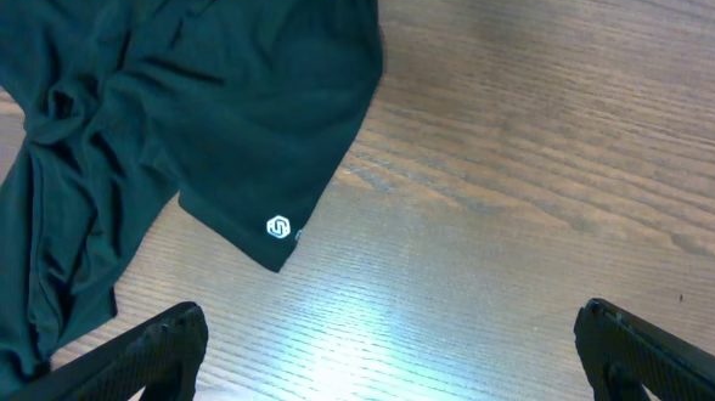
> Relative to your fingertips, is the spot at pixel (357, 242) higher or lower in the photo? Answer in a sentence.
The spot at pixel (357, 242) is higher in the photo.
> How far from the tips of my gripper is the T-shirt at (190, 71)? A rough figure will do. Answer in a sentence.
From the fingertips, the distance to the T-shirt comes to 12 inches.
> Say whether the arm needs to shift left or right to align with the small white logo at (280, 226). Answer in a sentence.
To grasp the small white logo at (280, 226), the jaws have to slide left.
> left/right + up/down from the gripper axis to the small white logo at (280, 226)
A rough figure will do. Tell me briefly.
It's 3 inches to the left and 4 inches down.
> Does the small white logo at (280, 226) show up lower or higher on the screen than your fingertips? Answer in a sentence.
The small white logo at (280, 226) is higher in the frame.
